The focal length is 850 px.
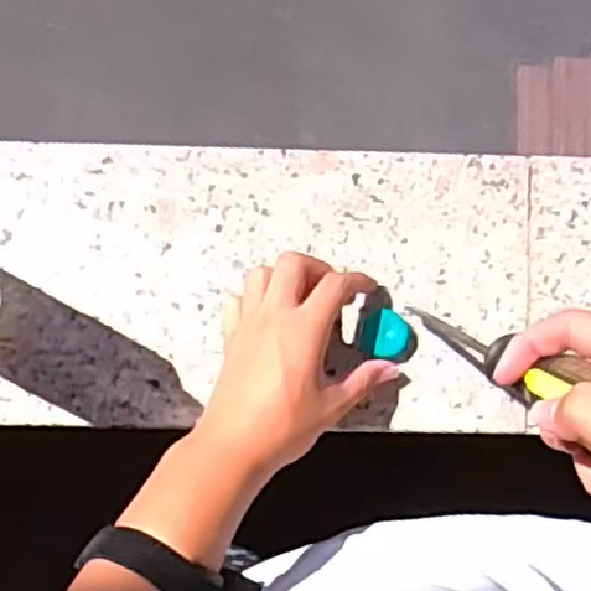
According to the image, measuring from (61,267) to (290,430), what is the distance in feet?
0.651

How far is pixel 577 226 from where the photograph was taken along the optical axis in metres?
0.578

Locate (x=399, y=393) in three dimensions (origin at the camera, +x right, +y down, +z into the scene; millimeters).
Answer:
(70, 66, 563)

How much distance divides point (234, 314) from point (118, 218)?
0.106 meters

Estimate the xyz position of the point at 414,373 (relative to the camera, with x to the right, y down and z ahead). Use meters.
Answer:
(0.080, 0.053, 0.565)

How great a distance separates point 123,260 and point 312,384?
0.163m

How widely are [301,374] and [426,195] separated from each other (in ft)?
0.545

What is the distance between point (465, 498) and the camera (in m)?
0.681

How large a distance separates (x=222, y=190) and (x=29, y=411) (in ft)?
0.633

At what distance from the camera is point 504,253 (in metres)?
0.576

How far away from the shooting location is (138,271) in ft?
1.883

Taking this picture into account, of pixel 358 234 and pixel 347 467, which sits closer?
pixel 358 234

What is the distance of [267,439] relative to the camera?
473 mm

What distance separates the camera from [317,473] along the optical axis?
0.701 meters

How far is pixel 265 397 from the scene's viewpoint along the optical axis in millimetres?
485

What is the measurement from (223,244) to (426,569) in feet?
0.823

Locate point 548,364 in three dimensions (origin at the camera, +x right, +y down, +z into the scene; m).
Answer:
(0.115, 0.032, 0.381)

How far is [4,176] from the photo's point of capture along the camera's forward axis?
0.586 metres

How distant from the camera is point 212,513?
0.442m

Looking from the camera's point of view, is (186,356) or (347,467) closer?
(186,356)

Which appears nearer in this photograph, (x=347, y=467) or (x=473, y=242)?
(x=473, y=242)
